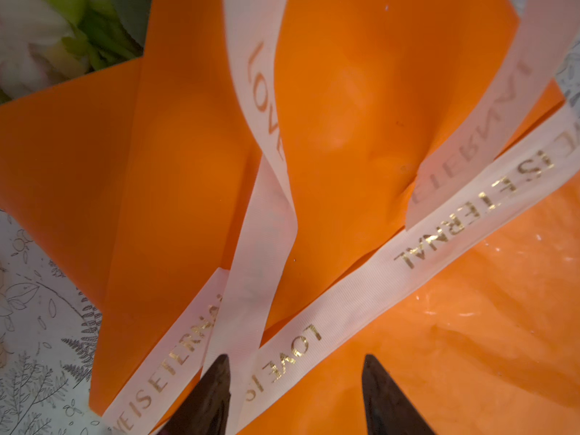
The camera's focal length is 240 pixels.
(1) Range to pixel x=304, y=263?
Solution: Somewhere near 123 millimetres.
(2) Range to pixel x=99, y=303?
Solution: Somewhere near 134 millimetres.
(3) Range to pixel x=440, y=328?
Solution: Somewhere near 123 millimetres.
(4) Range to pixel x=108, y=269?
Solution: Somewhere near 127 millimetres.
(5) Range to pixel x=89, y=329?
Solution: Somewhere near 172 millimetres.
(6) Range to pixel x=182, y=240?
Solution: Somewhere near 122 millimetres.
